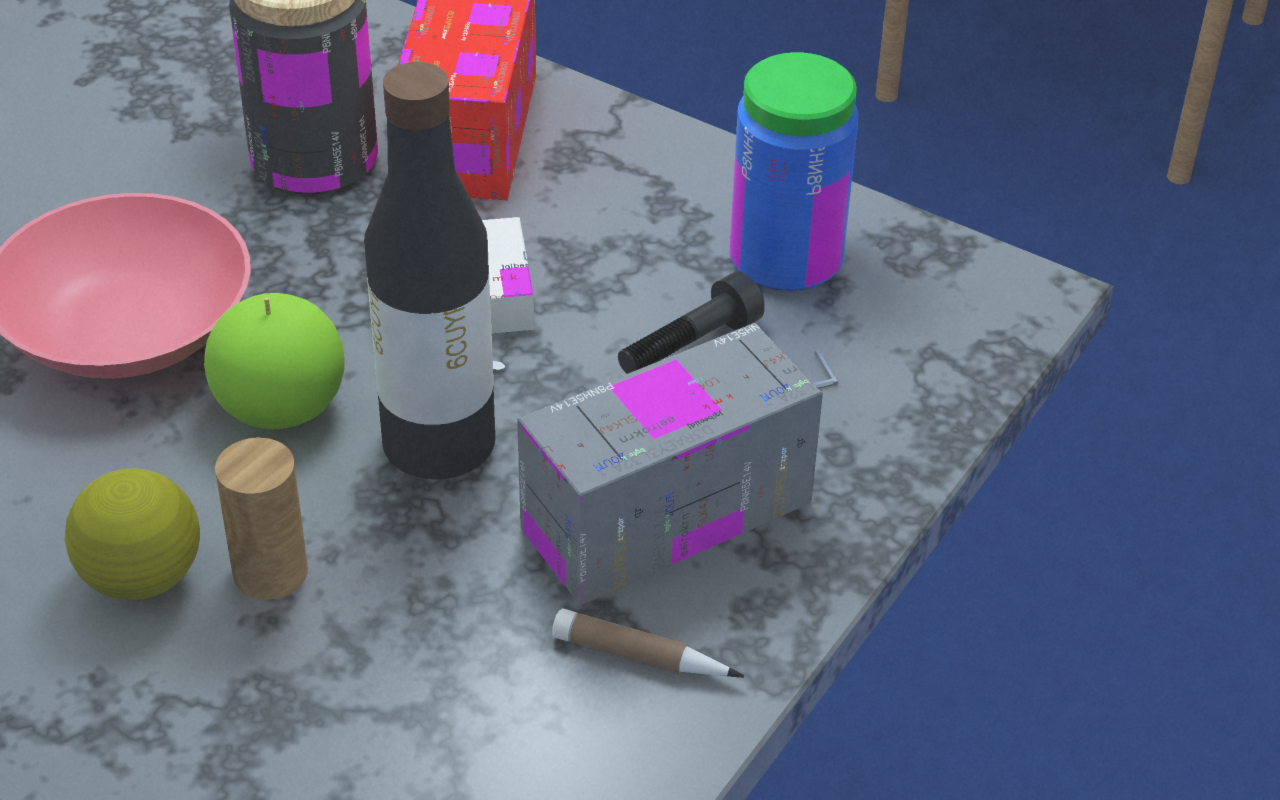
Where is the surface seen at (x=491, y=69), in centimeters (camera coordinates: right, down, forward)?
(-8.7, -19.3, 128.4)

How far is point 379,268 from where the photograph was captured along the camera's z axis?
1.055 meters

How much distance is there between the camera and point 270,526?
1048 millimetres

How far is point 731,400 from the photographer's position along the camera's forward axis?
1075mm

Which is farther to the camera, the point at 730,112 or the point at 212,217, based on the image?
the point at 730,112

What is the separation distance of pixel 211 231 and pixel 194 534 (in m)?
0.239

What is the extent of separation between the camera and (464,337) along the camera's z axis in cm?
108.3

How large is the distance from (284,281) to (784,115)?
0.304 metres

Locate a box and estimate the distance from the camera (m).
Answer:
[667,461], 1.048 m

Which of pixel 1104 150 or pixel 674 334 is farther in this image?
pixel 1104 150

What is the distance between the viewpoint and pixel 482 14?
1325 millimetres

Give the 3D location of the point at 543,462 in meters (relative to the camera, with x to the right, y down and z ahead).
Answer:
(-0.046, 0.030, 1.055)

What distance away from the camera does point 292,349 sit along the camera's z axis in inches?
44.30

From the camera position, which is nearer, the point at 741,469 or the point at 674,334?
the point at 741,469

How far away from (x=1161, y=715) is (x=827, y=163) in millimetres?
1065

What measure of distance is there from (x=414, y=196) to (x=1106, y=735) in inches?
48.76

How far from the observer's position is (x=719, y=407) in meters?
1.072

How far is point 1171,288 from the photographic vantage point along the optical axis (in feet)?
8.311
